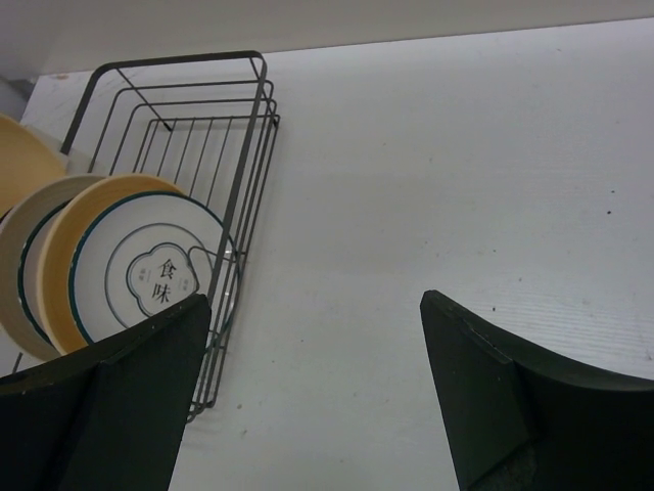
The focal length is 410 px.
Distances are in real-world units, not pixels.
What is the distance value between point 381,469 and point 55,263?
338 mm

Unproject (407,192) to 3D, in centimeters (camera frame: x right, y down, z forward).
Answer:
(9.0, -6.4, 46.5)

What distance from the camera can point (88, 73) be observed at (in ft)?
2.296

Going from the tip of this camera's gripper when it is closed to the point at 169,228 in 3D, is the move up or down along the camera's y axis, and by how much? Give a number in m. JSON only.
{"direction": "up", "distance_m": 0.039}

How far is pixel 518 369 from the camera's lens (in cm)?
7.7

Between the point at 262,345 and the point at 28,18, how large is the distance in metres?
0.621

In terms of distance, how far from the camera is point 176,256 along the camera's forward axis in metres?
0.417

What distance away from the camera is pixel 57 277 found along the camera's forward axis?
0.321m

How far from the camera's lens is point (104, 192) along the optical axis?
13.83 inches

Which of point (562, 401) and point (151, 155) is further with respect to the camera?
point (151, 155)

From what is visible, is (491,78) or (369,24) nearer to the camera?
(491,78)

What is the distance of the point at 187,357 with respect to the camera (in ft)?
0.412

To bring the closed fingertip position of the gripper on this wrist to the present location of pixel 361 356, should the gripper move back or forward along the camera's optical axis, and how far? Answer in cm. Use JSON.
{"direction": "forward", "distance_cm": 27.0}

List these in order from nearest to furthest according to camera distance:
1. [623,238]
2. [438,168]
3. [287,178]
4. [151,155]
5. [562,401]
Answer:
[562,401] → [623,238] → [438,168] → [287,178] → [151,155]

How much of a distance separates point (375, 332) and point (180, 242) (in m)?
0.224

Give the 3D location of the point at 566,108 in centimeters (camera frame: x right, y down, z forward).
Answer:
(26.7, -15.6, 44.8)

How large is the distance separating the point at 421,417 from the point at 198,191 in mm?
384

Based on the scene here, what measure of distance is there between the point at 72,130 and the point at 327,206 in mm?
330

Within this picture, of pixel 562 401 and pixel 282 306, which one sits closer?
pixel 562 401

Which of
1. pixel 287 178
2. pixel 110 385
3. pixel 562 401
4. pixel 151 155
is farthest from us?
pixel 151 155

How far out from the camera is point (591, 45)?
46.6 cm

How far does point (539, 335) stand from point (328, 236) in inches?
9.45

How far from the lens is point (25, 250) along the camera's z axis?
34.7 centimetres

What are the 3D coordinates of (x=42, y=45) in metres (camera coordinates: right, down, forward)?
(-0.475, -0.336, 0.662)

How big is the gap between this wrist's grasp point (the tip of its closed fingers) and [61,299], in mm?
275

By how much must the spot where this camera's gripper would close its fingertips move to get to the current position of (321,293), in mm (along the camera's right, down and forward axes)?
(-3, 31, 304)

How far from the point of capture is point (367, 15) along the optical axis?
1.687 ft
